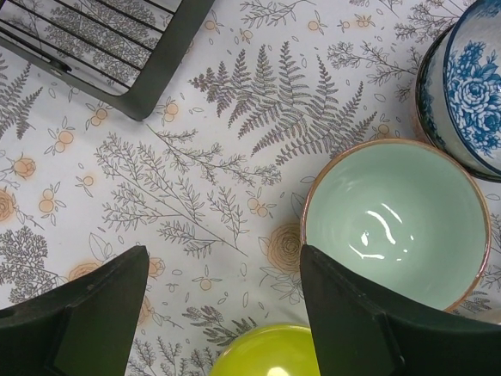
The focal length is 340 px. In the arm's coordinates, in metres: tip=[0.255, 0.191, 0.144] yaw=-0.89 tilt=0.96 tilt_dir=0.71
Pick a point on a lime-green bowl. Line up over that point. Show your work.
Lime-green bowl: pixel (269, 374)
Going straight down, the gripper lands at: (231, 246)
Offset right in the picture ≈ 0.028 m
Offset up in the picture ≈ -0.094 m
Picture right, in the arm's axes = (cos(yaw), sin(yaw)) = (cos(-0.89), sin(-0.89)) = (0.629, -0.777)
Picture up, in the arm's axes = (-sin(yaw), cos(yaw)) = (0.777, 0.629)
Move = offset right × picture right + offset up × picture up = 0.028 × (0.629, -0.777) + (-0.094) × (0.777, 0.629) = (-0.055, -0.081) m
Target = tip + move = (0.255, 0.191) + (-0.055, -0.081) = (0.200, 0.110) m
Distance to move = √((-0.055)² + (-0.081)²) = 0.098 m
Lined up already (within 0.02 m)? 0.098 ≥ 0.02, so no
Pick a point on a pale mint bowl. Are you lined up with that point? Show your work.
Pale mint bowl: pixel (394, 219)
Going straight down, the gripper lands at: (231, 246)
Offset right in the picture ≈ 0.121 m
Offset up in the picture ≈ 0.021 m
Picture right, in the arm's axes = (cos(yaw), sin(yaw)) = (cos(-0.89), sin(-0.89)) = (0.629, -0.777)
Picture up, in the arm's axes = (-sin(yaw), cos(yaw)) = (0.777, 0.629)
Move = offset right × picture right + offset up × picture up = 0.121 × (0.629, -0.777) + 0.021 × (0.777, 0.629) = (0.092, -0.081) m
Target = tip + move = (0.255, 0.191) + (0.092, -0.081) = (0.347, 0.110) m
Distance to move = √(0.092² + (-0.081)²) = 0.123 m
Lined up (within 0.02 m)? 0.123 ≥ 0.02, so no
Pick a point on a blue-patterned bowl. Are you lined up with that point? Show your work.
Blue-patterned bowl: pixel (471, 86)
Going straight down, the gripper lands at: (231, 246)
Offset right in the picture ≈ 0.179 m
Offset up in the picture ≈ 0.120 m
Picture right, in the arm's axes = (cos(yaw), sin(yaw)) = (cos(-0.89), sin(-0.89)) = (0.629, -0.777)
Picture up, in the arm's axes = (-sin(yaw), cos(yaw)) = (0.777, 0.629)
Move = offset right × picture right + offset up × picture up = 0.179 × (0.629, -0.777) + 0.120 × (0.777, 0.629) = (0.206, -0.064) m
Target = tip + move = (0.255, 0.191) + (0.206, -0.064) = (0.461, 0.127) m
Distance to move = √(0.206² + (-0.064)²) = 0.216 m
Lined up (within 0.02 m)? 0.216 ≥ 0.02, so no
